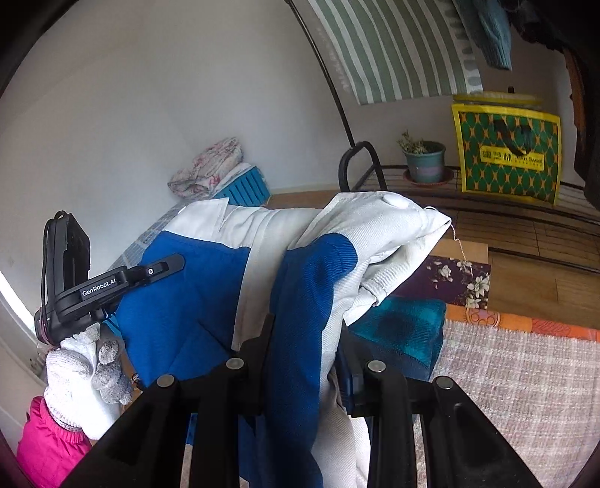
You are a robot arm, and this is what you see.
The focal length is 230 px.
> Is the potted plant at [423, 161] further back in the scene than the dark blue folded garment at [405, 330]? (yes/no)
Yes
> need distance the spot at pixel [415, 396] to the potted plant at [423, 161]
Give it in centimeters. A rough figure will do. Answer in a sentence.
Measured in 3D, the distance from the spot at pixel [415, 396] to the potted plant at [423, 161] is 74 cm.
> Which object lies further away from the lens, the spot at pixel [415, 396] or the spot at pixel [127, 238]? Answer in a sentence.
Between the spot at pixel [415, 396] and the spot at pixel [127, 238], the object deeper in the scene is the spot at pixel [127, 238].
